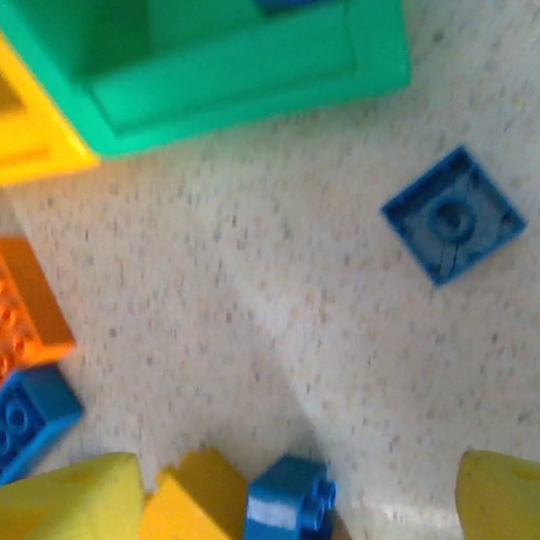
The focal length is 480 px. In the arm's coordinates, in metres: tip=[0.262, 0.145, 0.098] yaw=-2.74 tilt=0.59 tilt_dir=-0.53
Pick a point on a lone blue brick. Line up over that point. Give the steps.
Lone blue brick: pixel (452, 216)
Where the gripper would land: (388, 391)
Offset right in the image ≈ 0.025 m
Offset up in the image ≈ 0.060 m
Image right, in the arm's axes = (cos(yaw), sin(yaw)) = (cos(-2.74), sin(-2.74)) = (-0.920, -0.391)
Image up, in the arm's axes = (-sin(yaw), cos(yaw)) = (0.391, -0.920)
Move = offset right · image right + offset up · image up = 0.025 · (-0.920, -0.391) + 0.060 · (0.391, -0.920) = (0.000, -0.065) m
Target = tip + move = (0.262, 0.145) + (0.000, -0.065) = (0.262, 0.080) m
Distance to move = √(0.000² + (-0.065)²) = 0.065 m
Lined up before the move (within 0.02 m)? 0.065 ≥ 0.02, so no
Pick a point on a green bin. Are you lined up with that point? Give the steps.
Green bin: pixel (253, 92)
Where the gripper would land: (388, 391)
Offset right in the image ≈ -0.034 m
Offset up in the image ≈ 0.101 m
Image right, in the arm's axes = (cos(yaw), sin(yaw)) = (cos(-2.74), sin(-2.74)) = (-0.920, -0.391)
Image up, in the arm's axes = (-sin(yaw), cos(yaw)) = (0.391, -0.920)
Move = offset right · image right + offset up · image up = -0.034 · (-0.920, -0.391) + 0.101 · (0.391, -0.920) = (0.071, -0.080) m
Target = tip + move = (0.262, 0.145) + (0.071, -0.080) = (0.333, 0.065) m
Distance to move = √(0.071² + (-0.080)²) = 0.107 m
Lined up (within 0.02 m)? 0.107 ≥ 0.02, so no
